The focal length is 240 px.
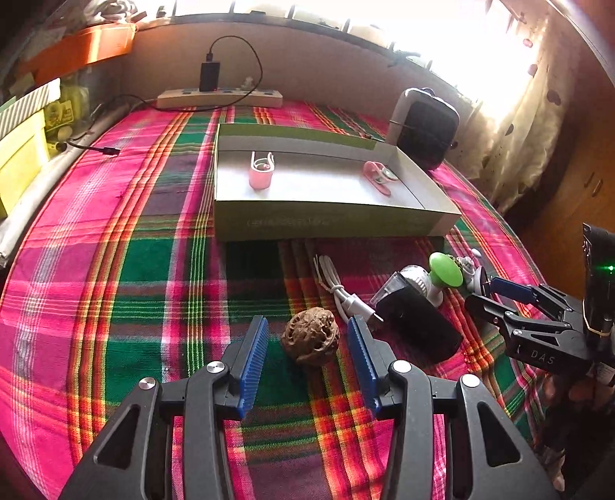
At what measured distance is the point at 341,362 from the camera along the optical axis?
126 mm

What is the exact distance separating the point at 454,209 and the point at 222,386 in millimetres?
265

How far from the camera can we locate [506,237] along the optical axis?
319 millimetres

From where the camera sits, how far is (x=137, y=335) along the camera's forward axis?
0.341 ft

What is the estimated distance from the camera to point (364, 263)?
0.182m

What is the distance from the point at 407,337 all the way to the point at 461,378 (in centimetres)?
8.2

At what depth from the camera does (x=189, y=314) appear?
0.122 m

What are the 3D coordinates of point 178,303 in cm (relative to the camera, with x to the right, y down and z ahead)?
(-7.6, 2.5, 12.4)

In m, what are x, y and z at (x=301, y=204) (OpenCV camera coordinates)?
(-0.004, -0.037, 0.151)

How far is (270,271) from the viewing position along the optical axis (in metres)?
0.156

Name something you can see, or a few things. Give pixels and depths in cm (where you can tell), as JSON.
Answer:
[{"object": "coiled white USB cable", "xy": [342, 294]}, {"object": "plaid tablecloth", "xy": [115, 269], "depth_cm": 12.3}, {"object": "wrinkled walnut", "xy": [310, 335], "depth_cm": 10.8}]

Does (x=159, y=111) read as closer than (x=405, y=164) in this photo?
No

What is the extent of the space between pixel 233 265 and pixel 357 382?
106mm

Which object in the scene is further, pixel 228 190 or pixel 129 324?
pixel 228 190

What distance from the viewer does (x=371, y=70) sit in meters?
0.459

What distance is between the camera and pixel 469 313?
6.95 inches

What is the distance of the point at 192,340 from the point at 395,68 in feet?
2.414
